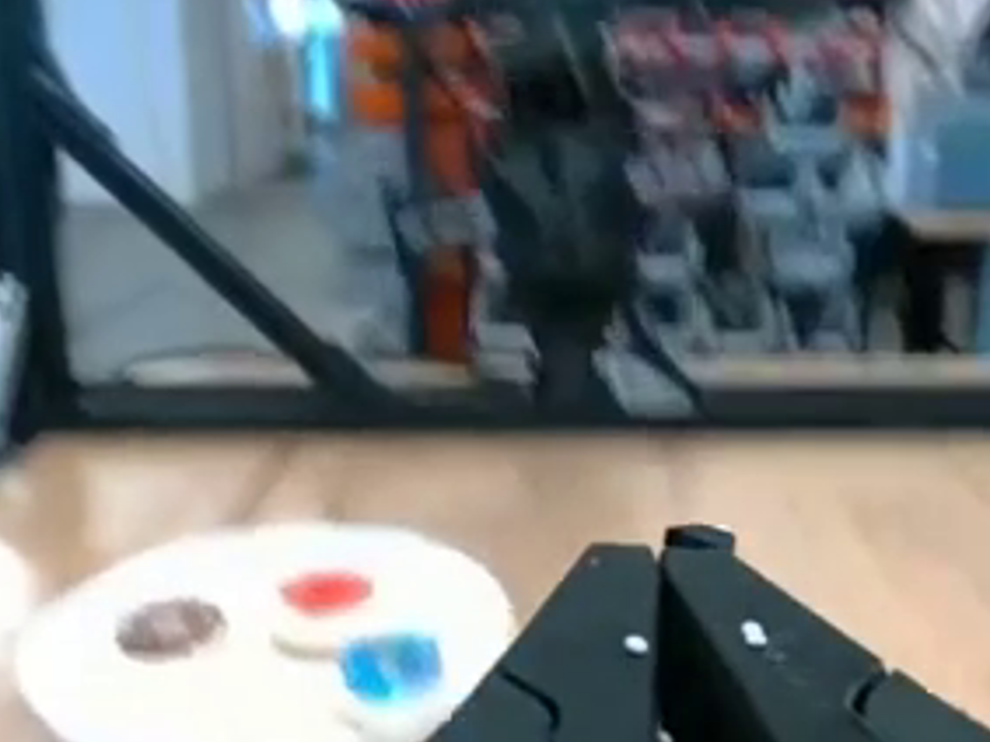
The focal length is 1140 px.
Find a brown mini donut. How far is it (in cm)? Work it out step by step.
Pixel: (173, 628)
Opposite edges: (116, 639), (223, 618)
Size in the image = √((223 - 116)² + (639 - 618)²) = 109 px
Real size ≈ 4.3 cm
Depth = focal length × real size / size in the image = 1140 × 4.3 / 109 = 45.0 cm
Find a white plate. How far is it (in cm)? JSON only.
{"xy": [229, 722], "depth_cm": 42.7}
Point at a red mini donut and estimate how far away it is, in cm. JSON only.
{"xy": [320, 593], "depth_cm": 49.6}
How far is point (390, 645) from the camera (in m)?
0.452
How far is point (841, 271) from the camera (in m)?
2.238
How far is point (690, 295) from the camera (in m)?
2.276
